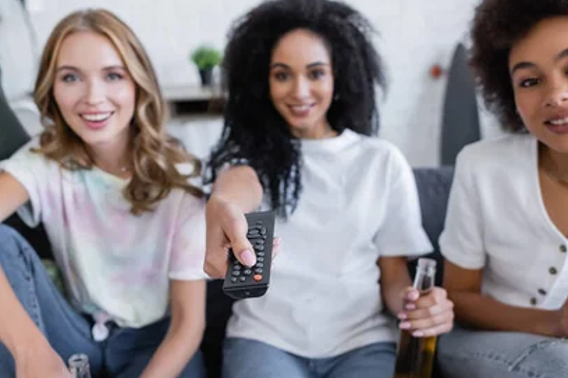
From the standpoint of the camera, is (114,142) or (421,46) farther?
(421,46)

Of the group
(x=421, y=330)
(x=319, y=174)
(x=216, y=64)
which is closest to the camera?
(x=421, y=330)

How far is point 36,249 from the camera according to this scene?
1395mm

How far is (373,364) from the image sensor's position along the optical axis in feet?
3.86

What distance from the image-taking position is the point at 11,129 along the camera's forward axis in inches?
51.8

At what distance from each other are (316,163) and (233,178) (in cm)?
20

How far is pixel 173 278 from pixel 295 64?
500mm

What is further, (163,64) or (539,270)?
(163,64)

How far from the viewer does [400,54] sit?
123 inches

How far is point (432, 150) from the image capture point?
3.28m

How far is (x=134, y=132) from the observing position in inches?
51.2

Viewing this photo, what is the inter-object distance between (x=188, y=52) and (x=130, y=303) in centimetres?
196

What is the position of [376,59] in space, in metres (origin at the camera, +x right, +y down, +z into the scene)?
(0.21, -0.30, 1.46)

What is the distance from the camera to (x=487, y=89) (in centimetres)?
133

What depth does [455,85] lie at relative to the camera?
9.32ft

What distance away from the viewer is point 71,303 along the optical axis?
1.27 m

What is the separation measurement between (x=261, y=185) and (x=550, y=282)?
1.85ft

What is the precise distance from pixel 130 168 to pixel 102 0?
1.85 m

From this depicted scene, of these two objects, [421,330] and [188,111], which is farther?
[188,111]

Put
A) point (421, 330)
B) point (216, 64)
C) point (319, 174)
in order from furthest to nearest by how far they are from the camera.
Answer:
point (216, 64) → point (319, 174) → point (421, 330)

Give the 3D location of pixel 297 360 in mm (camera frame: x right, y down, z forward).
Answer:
(25, 332, 1191)

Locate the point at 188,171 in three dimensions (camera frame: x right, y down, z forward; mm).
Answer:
(-203, -37, 1309)

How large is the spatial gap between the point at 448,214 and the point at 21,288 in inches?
32.9
